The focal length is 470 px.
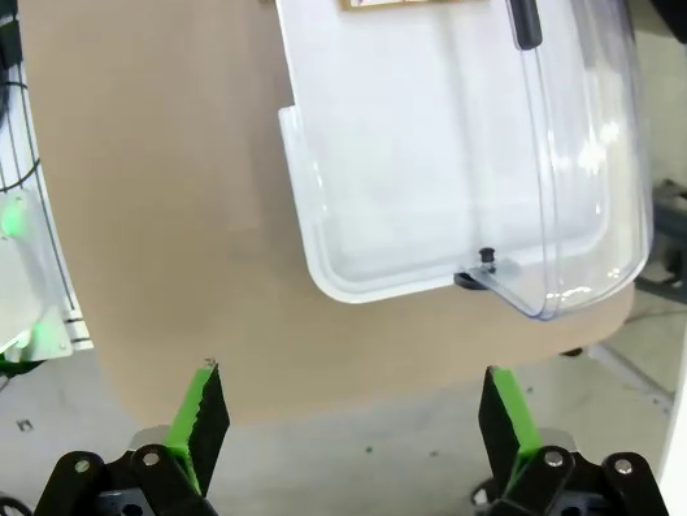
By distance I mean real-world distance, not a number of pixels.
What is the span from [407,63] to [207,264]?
258 millimetres

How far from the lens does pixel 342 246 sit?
0.42m

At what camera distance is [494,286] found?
1.186ft

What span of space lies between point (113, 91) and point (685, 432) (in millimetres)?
909

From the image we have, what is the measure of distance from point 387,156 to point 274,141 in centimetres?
10.0

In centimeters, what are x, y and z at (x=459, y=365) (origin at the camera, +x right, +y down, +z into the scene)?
(12.2, 11.4, 47.8)

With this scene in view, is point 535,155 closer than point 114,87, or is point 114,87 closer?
point 114,87

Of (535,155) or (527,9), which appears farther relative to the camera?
(535,155)

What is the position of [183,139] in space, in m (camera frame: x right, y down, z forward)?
(-0.142, -0.105, 0.393)

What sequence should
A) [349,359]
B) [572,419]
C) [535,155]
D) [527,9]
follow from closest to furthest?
[527,9], [535,155], [349,359], [572,419]

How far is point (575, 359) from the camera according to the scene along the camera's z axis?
1.43m

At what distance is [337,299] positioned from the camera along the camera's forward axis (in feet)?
1.36

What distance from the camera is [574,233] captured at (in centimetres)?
43.9

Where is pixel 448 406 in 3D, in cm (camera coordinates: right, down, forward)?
(34.0, 47.6, 144.0)

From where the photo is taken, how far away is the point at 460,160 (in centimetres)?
41.4

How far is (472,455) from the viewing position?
4.937ft

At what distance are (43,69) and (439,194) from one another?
1.305 feet

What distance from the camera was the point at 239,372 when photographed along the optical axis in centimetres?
45.6

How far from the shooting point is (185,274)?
16.73 inches

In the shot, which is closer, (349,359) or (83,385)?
(349,359)

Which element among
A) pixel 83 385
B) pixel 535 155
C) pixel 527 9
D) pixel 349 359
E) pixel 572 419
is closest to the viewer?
pixel 527 9

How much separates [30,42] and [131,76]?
12.3cm

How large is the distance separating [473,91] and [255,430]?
4.187 feet
